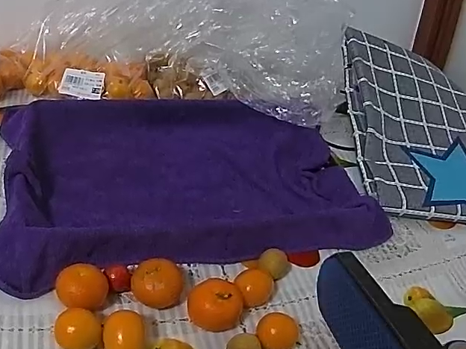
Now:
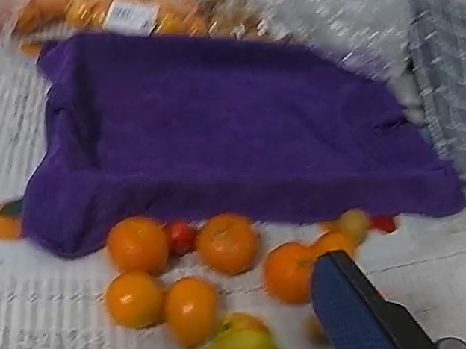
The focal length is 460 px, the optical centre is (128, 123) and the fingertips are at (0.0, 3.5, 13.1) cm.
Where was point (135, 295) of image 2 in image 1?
[78, 326]
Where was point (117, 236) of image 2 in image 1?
[63, 279]
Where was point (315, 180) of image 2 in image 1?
[239, 224]
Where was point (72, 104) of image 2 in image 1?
[28, 167]
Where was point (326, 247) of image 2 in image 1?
[246, 282]
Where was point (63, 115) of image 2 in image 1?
[20, 178]
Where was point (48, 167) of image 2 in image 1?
[7, 223]
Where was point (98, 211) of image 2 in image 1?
[49, 259]
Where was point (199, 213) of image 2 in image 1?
[135, 257]
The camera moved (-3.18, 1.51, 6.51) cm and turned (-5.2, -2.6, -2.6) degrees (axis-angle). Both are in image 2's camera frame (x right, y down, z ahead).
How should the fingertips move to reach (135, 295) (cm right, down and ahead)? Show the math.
In image 1: (78, 326)
Lens distortion: too large to triangulate
Depth ≈ 25.1 cm
Right of the camera ≈ 0.4 cm
Down from the camera ≈ 9.9 cm
From the fingertips = (right, down, depth) − fingertips = (0.4, 9.9, 25.1) − (0.0, 3.5, 13.1) = (0.4, 6.4, 12.0) cm
Between the fingers? no
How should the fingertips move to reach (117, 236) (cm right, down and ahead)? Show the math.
In image 1: (63, 279)
Lens distortion: too large to triangulate
Depth ≈ 28.5 cm
Right of the camera ≈ -0.7 cm
Down from the camera ≈ 7.2 cm
From the fingertips = (right, down, depth) − fingertips = (-0.7, 7.2, 28.5) − (0.0, 3.5, 13.1) = (-0.7, 3.7, 15.4) cm
Between the fingers? no
